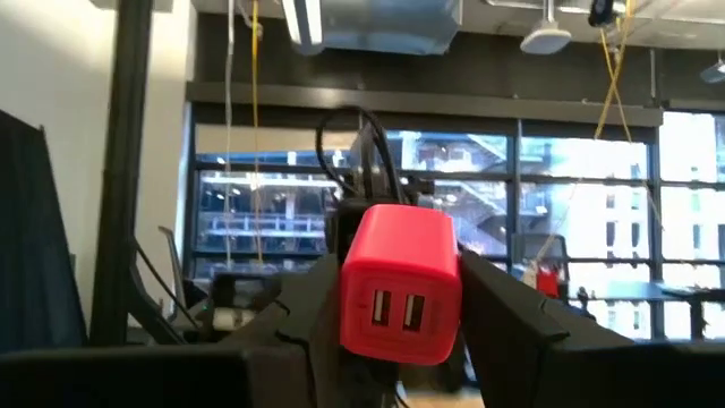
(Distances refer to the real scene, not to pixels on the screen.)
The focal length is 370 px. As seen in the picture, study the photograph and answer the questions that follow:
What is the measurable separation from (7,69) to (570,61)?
438.5 centimetres

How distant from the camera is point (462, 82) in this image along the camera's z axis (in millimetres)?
3467

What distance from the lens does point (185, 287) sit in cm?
161.0

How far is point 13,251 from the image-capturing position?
7.177ft

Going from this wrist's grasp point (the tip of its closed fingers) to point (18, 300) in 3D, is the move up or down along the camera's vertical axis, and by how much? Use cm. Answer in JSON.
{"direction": "down", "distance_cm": 56.5}

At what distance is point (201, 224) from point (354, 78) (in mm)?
1938

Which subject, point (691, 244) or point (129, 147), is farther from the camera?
point (691, 244)

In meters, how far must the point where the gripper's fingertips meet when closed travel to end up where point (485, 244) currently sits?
3.61

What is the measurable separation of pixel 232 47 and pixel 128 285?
134.24 inches

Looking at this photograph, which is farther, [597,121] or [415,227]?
[597,121]

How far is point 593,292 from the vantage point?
88.91 inches

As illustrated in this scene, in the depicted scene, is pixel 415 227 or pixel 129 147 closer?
pixel 415 227

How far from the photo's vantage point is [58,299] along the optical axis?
2.50m

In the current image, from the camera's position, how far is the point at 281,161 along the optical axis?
337.8 cm

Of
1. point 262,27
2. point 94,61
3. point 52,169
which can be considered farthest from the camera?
point 262,27

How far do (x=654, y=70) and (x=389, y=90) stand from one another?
268.3 cm

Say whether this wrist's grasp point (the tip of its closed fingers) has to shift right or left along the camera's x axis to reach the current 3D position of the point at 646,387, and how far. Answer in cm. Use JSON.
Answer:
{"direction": "right", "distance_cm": 2.0}

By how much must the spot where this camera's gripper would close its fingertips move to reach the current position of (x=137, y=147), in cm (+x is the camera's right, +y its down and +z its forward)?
(-33.8, -9.8, 40.5)

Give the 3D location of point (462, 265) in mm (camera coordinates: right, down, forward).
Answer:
(24, 16, 95)

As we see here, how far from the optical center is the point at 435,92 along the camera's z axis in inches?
135.84

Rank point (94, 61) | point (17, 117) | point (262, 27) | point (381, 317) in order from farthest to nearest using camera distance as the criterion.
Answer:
point (262, 27) > point (94, 61) > point (17, 117) > point (381, 317)

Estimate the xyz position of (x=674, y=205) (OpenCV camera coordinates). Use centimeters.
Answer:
(300.3, 1.7, 358.4)

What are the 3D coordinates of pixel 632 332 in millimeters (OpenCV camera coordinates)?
(2432, 1191, 3367)

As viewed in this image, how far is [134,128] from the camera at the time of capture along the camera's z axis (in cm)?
51.3

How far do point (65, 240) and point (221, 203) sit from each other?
1.14 m

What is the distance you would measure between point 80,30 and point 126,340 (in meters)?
3.34

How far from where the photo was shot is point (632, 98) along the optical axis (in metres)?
3.60
